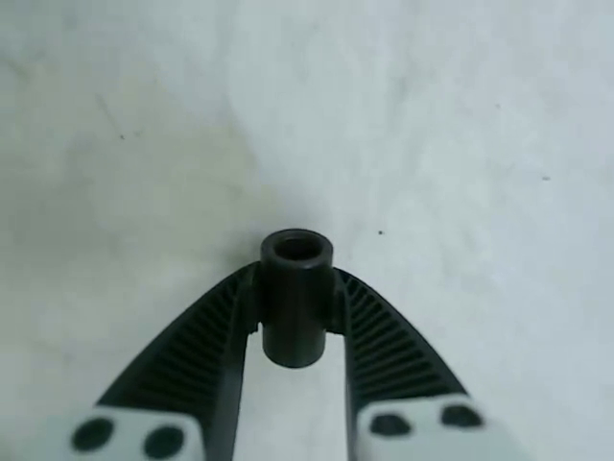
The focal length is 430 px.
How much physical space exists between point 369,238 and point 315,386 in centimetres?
6.1

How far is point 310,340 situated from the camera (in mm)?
128

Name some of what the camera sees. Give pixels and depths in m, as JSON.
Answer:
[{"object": "black sleeve", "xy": [295, 299], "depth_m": 0.119}]

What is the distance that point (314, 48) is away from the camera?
0.394 ft

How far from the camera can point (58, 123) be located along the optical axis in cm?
12.4

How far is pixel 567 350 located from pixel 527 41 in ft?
0.37

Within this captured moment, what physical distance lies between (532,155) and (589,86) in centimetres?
2.5

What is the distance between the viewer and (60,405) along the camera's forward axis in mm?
154

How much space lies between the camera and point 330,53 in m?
0.12

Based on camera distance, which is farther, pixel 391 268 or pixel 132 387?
pixel 391 268

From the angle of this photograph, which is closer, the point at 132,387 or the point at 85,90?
the point at 132,387

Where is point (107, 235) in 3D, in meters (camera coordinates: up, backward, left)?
(-0.002, -0.135, 0.065)

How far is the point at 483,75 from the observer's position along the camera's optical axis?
12.8 cm

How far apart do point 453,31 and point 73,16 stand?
10.4 cm

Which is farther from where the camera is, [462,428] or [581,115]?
[581,115]

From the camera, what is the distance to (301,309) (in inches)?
4.78

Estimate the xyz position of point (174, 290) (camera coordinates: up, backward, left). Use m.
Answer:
(-0.020, -0.142, 0.046)

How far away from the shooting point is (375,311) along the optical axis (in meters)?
0.11
